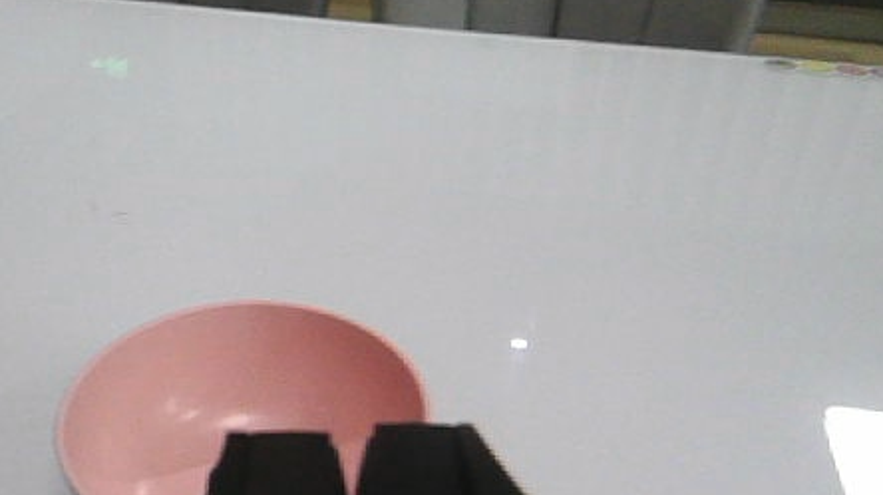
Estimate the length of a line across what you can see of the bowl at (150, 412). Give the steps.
Real size ~ 13.0 cm
Opposite edges: (63, 462), (406, 360)
Size in pixels = sqrt((406 - 63)**2 + (462 - 360)**2) = 358 px
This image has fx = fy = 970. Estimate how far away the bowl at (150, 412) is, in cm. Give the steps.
Depth = focal length * real size / size in pixels = 970 * 13.0 / 358 = 35.2 cm
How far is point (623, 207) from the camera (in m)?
0.603
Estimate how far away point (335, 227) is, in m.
0.576
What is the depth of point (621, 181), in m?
0.632
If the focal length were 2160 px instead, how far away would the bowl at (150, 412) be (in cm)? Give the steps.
Depth = focal length * real size / size in pixels = 2160 * 13.0 / 358 = 78.4 cm
